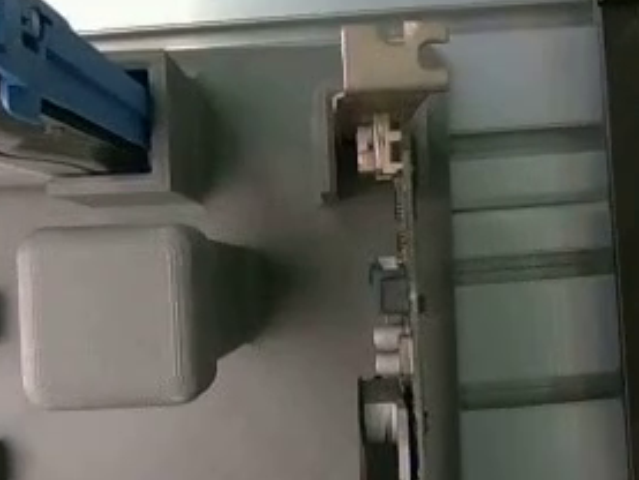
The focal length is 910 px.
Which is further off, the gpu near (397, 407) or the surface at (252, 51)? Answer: The surface at (252, 51)
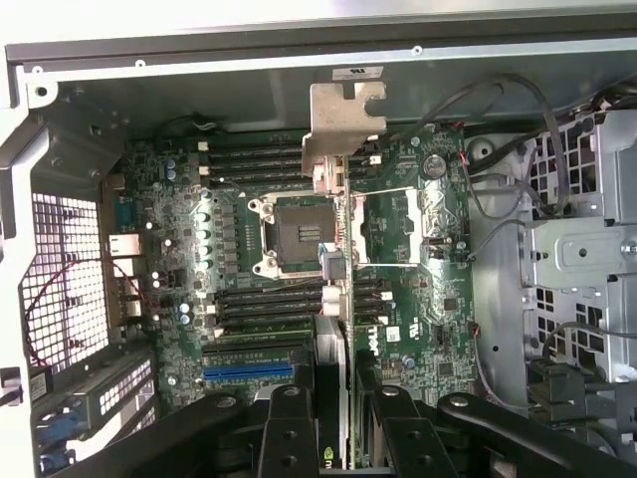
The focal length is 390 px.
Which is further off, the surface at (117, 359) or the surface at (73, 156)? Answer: The surface at (117, 359)
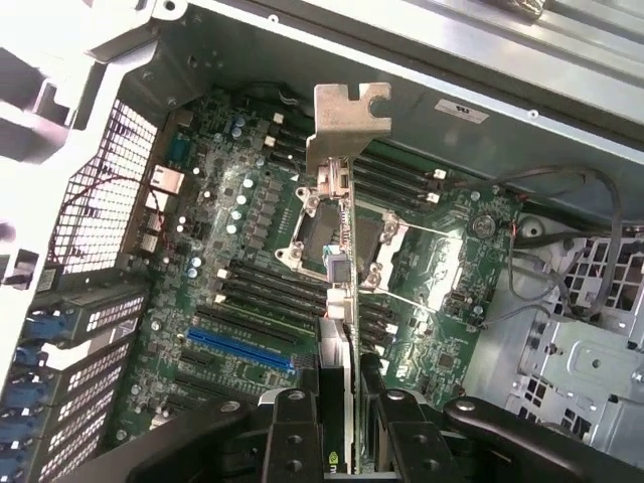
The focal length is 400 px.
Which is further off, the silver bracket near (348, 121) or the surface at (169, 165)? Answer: The surface at (169, 165)
